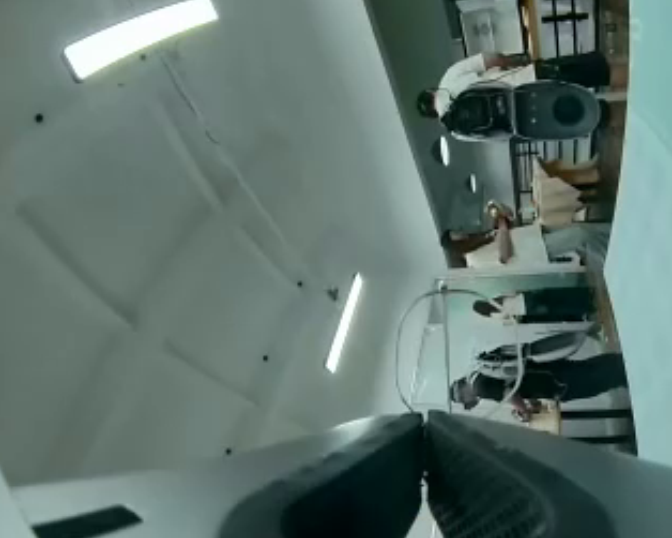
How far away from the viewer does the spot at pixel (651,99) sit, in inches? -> Roughly 12 inches.
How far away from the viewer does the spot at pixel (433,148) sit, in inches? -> Roughly 184 inches.
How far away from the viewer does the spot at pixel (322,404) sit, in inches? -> Roughly 166 inches.
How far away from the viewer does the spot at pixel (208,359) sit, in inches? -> Roughly 129 inches.
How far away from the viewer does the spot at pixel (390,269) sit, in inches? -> Roughly 207 inches.
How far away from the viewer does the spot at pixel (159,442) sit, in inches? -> Roughly 107 inches.
